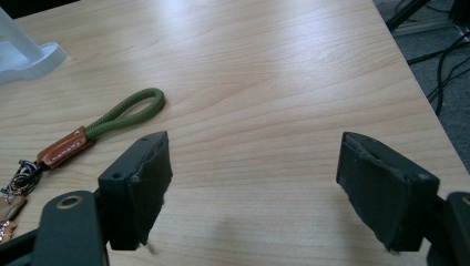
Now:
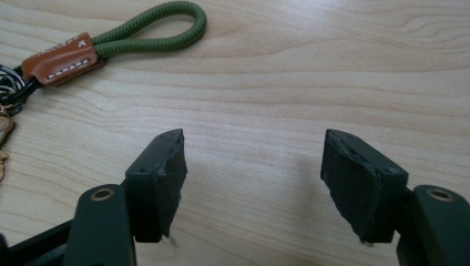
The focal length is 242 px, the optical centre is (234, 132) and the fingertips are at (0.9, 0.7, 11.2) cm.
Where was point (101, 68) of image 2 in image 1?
[91, 147]
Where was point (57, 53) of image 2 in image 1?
[60, 143]
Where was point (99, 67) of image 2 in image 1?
[89, 146]
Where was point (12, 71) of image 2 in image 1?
[32, 163]
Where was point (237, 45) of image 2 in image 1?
[188, 107]
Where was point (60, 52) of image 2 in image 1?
[62, 141]
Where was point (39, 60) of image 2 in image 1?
[48, 150]
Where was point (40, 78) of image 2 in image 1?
[46, 161]
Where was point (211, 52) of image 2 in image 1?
[168, 116]
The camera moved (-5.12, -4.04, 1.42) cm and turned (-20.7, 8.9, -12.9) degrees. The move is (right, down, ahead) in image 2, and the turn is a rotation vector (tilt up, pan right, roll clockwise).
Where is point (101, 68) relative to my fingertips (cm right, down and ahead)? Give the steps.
Match in image 1: (91, 147)
Lens distortion: small
With the camera's turn undone = (91, 147) rotated by (20.7, -8.9, 12.9) degrees = (32, 9)
Disparity in x = 32 - 101 = -69 px
Pixels from centre = 32 - 234 = -202 px
Depth = (focal length * move right - pixels from centre * move ahead) / disparity = (242 * (-5.12) - (-202) * 1.42) / (-69) = (-1239.04 - (-286.84)) / (-69) = -952.2 / (-69) = 13.8 cm
Right of the camera = (x - centre x) * depth / focal length = (101 - 234) * 13.8 / 242 = -7.6 cm
Down from the camera = (y - centre y) * depth / focal length = (68 - 132) * 13.8 / 242 = -3.6 cm
Offset = (right, down, depth) - fingertips = (-7.6, -3.6, 13.8) - (0.9, 0.7, 11.2) = (-8.5, -4.3, 2.6) cm
Is that point where the fingertips would close? no
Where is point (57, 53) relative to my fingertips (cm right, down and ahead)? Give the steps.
Match in image 1: (60, 143)
Lens distortion: small
With the camera's turn undone = (60, 143) rotated by (20.7, -8.9, 12.9) degrees = (-11, -7)
Disparity in x = -11 - 57 = -68 px
Pixels from centre = -11 - 234 = -245 px
Depth = (focal length * move right - pixels from centre * move ahead) / disparity = (242 * (-5.12) - (-245) * 1.42) / (-68) = (-1239.04 - (-347.9)) / (-68) = -891.14 / (-68) = 13.1 cm
Right of the camera = (x - centre x) * depth / focal length = (57 - 234) * 13.1 / 242 = -9.6 cm
Down from the camera = (y - centre y) * depth / focal length = (53 - 132) * 13.1 / 242 = -4.3 cm
Offset = (right, down, depth) - fingertips = (-9.6, -4.3, 13.1) - (0.9, 0.7, 11.2) = (-10.5, -5.0, 1.9) cm
Is that point where the fingertips would close? no
